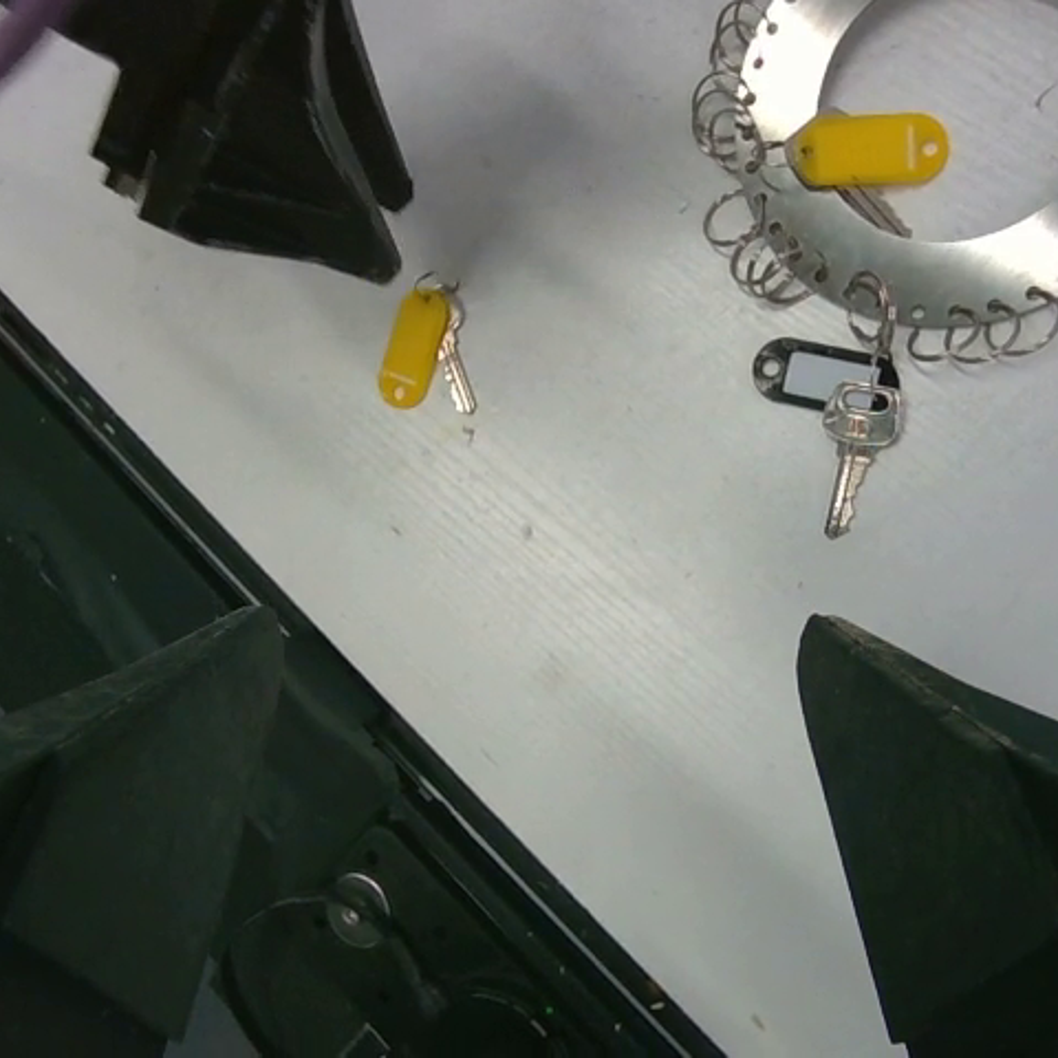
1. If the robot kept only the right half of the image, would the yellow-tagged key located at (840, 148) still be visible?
Yes
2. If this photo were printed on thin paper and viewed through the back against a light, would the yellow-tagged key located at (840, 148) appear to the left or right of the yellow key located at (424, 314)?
Left
